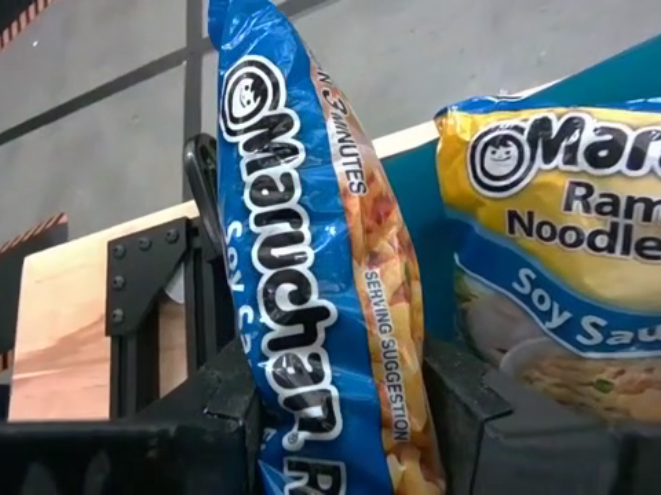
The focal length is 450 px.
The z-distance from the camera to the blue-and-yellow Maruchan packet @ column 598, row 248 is 12.4 cm.
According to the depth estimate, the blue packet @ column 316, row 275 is 6.9 cm from the camera.
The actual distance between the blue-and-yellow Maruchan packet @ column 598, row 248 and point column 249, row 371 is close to 10.1 cm.
